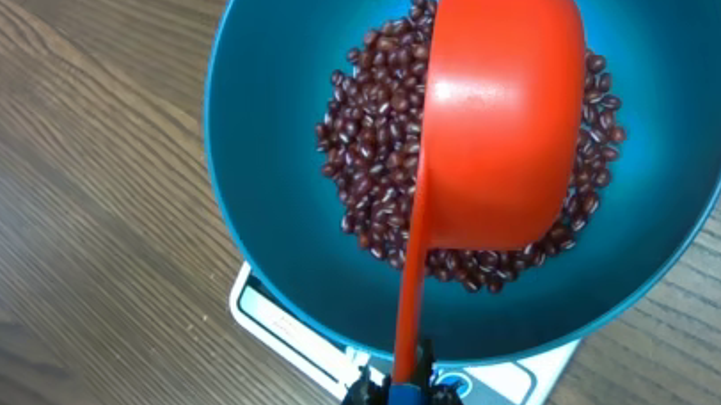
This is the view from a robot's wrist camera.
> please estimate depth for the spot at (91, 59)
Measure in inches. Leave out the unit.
14.5
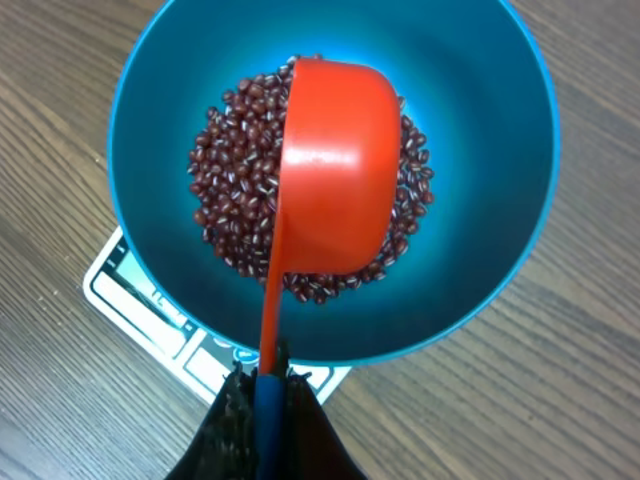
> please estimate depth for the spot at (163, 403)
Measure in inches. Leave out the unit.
9.9
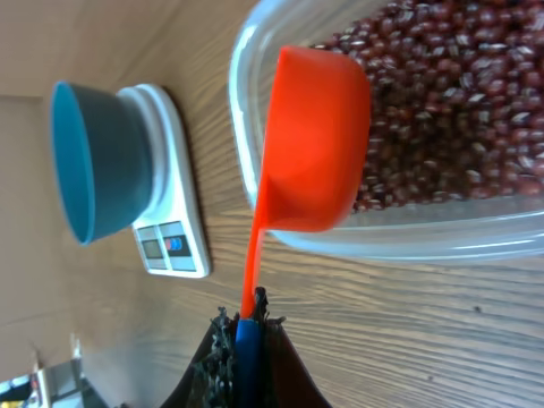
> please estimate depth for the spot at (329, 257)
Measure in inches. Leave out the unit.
10.0
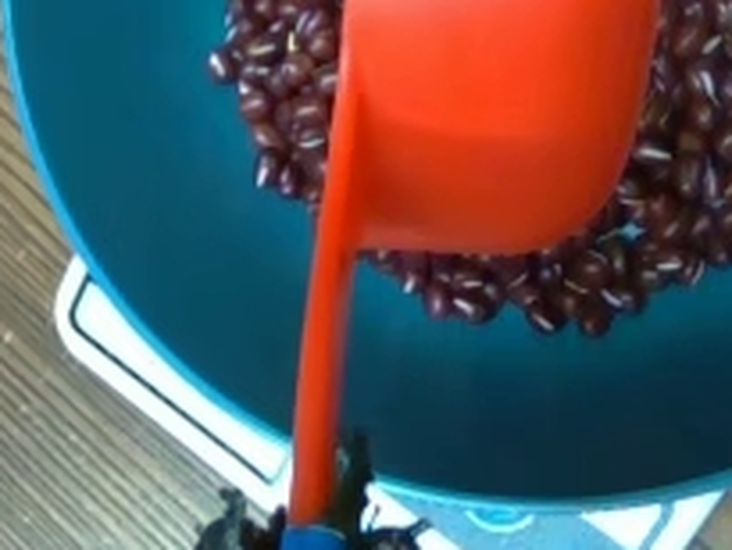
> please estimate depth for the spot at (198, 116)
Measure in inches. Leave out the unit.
8.6
